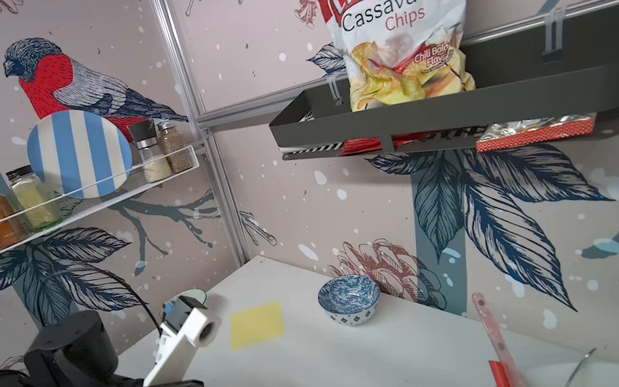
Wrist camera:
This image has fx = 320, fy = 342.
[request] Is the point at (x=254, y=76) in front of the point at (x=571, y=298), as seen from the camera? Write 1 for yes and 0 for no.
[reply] 0
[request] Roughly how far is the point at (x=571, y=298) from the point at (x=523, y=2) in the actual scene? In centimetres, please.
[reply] 39.1 centimetres or so.
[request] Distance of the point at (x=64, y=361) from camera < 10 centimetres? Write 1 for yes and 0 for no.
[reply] 0
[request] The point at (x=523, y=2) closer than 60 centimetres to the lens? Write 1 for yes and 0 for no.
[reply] 1
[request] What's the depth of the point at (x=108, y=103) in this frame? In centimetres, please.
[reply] I'd say 71.6 centimetres.
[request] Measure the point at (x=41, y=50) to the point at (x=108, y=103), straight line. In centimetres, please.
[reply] Roughly 15.3 centimetres in a straight line.
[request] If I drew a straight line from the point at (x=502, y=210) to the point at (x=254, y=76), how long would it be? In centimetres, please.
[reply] ~53.6 centimetres
